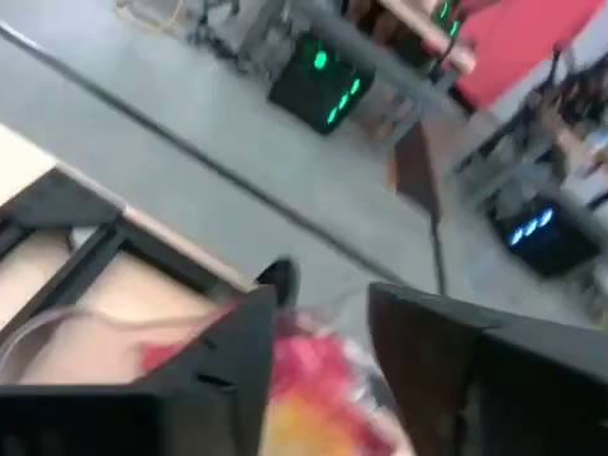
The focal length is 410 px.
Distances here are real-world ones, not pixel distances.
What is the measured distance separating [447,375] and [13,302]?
0.961 ft

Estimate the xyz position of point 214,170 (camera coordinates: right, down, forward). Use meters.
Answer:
(-0.411, -0.264, 1.865)

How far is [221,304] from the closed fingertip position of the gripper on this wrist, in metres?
0.264

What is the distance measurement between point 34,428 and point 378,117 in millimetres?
3336

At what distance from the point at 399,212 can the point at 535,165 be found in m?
1.086

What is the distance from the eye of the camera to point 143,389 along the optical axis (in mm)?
38

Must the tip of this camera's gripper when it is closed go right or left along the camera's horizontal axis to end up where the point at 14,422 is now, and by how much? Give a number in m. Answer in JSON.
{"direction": "left", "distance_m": 0.031}

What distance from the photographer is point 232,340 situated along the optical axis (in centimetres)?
7.2

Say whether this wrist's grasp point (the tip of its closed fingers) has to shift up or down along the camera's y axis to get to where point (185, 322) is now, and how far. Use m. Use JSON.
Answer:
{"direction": "down", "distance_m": 0.057}

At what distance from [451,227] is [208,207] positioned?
5.453ft

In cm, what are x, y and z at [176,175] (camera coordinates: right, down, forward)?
(-53.6, -22.1, 169.9)

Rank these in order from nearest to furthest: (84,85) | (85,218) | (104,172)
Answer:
(85,218) → (104,172) → (84,85)

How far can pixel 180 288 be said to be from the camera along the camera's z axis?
0.347 metres

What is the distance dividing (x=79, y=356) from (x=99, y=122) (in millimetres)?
1641

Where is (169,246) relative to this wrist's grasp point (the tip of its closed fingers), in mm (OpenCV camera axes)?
(-125, -4, 249)

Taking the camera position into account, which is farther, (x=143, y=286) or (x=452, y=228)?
(x=452, y=228)

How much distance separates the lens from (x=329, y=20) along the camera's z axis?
2.266 meters

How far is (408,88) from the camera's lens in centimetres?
243.8

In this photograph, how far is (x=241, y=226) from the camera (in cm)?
172.2

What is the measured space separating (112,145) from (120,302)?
58.62 inches

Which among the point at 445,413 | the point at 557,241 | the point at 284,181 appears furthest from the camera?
the point at 557,241

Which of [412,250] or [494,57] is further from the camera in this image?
[494,57]

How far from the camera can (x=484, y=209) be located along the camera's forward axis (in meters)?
3.129

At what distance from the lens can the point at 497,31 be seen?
2.780 metres

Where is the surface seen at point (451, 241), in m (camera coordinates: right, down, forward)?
(0.893, 0.081, 2.544)

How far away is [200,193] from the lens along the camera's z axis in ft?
5.610

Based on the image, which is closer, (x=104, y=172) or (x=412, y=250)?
(x=104, y=172)
